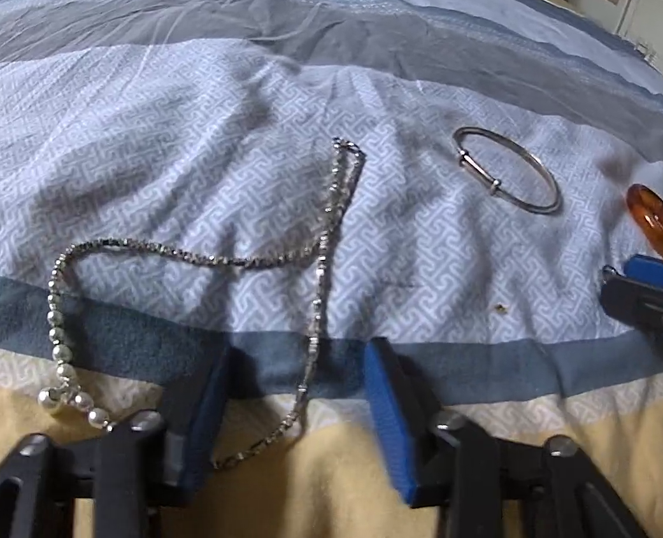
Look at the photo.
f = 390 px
distance camera the spot at [267, 153]
(1) 11.2 in
(2) 38.2 in
(3) 6.1 in
(4) 20.7 in
(3)
Do you think the spot at [228, 211] or the spot at [507, 30] is closer to the camera?
(1) the spot at [228, 211]
(2) the spot at [507, 30]
(1)
depth of the spot at [132, 435]
(1) 1.3 in
(2) 2.7 in
(2)
How far back from the lens is the spot at [40, 76]?
(1) 9.9 in
(2) 6.7 in
(2)
